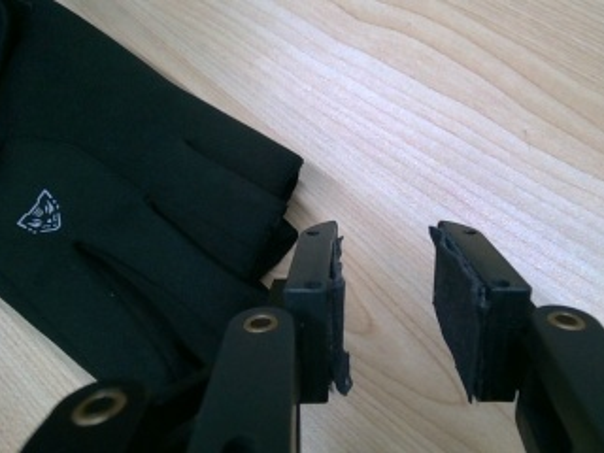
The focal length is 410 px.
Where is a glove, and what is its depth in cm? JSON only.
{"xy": [123, 191], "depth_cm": 15.5}
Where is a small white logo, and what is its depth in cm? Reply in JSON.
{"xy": [46, 225], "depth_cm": 15.0}
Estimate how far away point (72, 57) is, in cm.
17.7
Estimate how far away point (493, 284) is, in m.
0.074
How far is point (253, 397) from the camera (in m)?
0.054
